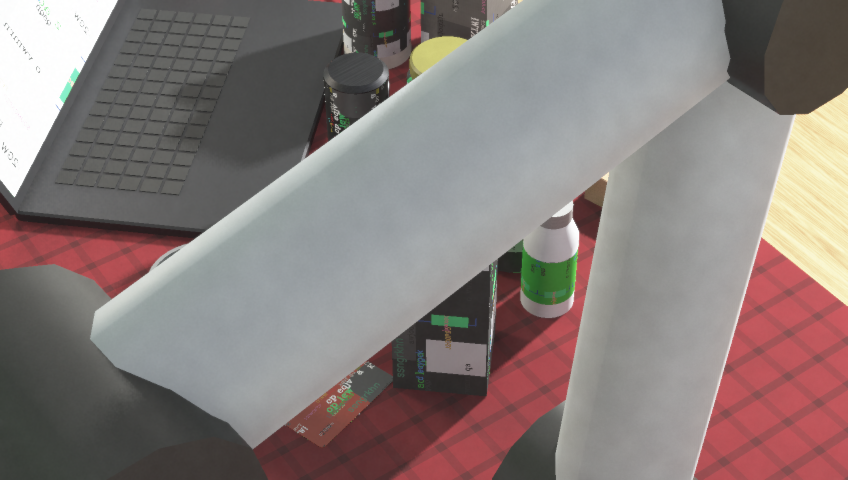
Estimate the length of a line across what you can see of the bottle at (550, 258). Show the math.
Physical size ≈ 4.2 cm
Edges: (522, 256), (576, 260)
Size in the image = √((576 - 522)² + (260 - 256)²) = 54 px
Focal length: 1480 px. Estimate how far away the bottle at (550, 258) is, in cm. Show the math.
Depth = focal length · physical size / size in the image = 1480 · 4.2 / 54 = 115.1 cm
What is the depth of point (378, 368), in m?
1.144
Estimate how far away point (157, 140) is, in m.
1.325
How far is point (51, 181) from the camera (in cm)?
128.8
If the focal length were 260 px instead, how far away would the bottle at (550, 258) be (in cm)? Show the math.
Depth = focal length · physical size / size in the image = 260 · 4.2 / 54 = 20.2 cm
